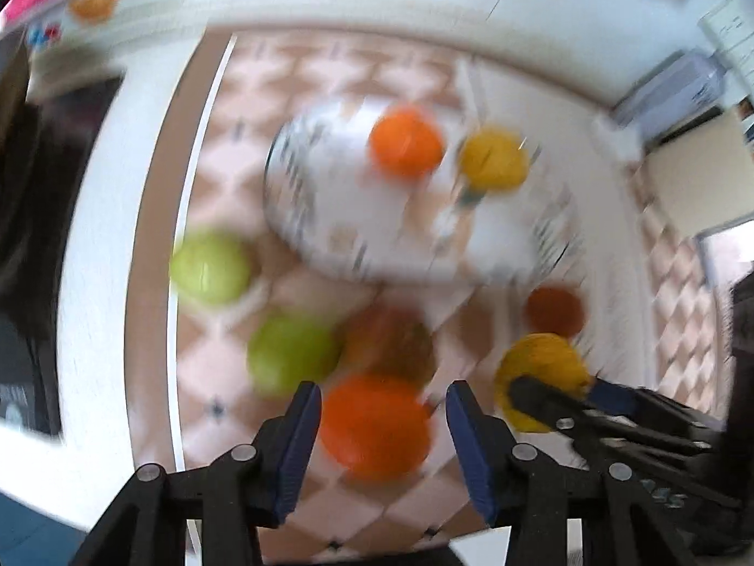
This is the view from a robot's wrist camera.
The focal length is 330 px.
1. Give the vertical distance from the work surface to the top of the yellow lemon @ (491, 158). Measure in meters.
0.065
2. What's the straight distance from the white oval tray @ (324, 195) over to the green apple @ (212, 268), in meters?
0.109
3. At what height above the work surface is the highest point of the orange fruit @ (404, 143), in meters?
0.055
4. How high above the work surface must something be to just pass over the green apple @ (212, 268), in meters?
0.052
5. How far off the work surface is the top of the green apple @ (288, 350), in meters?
0.047
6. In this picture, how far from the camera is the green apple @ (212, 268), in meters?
0.187
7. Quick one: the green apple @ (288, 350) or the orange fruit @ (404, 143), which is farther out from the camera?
orange fruit
